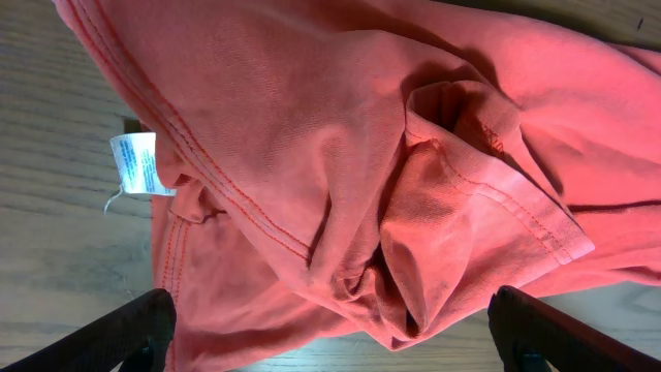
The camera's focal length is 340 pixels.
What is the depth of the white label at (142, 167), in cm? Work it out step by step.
Real size ~ 2.9 cm
Edge pixels: (133, 133), (149, 193)
Size in the image = sqrt((149 - 133)**2 + (193 - 133)**2) = 62 px
Depth = focal length * real size / size in the image = 340 * 2.9 / 62 = 15.9 cm
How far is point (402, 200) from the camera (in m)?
0.168
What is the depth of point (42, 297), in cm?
17.7
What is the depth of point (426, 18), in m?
0.157
